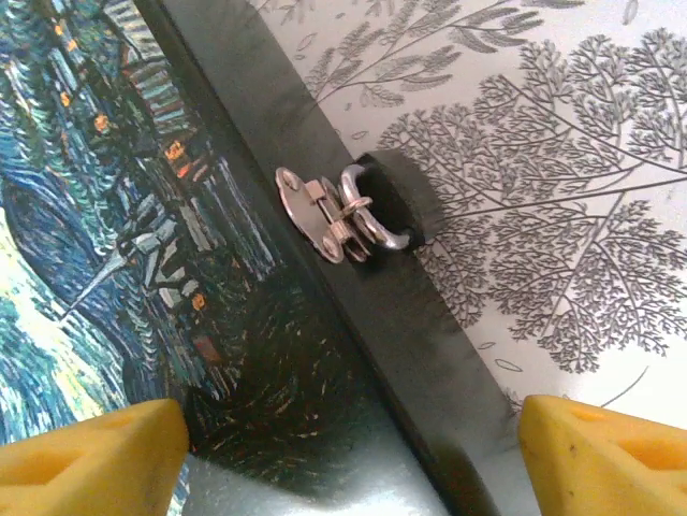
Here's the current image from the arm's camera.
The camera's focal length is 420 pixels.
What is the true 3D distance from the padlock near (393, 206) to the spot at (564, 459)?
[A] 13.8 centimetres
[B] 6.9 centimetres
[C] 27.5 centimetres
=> [B] 6.9 centimetres
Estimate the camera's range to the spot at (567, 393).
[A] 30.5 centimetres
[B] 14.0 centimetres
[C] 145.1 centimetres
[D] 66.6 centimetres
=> [B] 14.0 centimetres
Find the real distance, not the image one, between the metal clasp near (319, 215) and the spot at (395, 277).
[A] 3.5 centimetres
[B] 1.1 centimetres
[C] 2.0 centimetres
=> [A] 3.5 centimetres
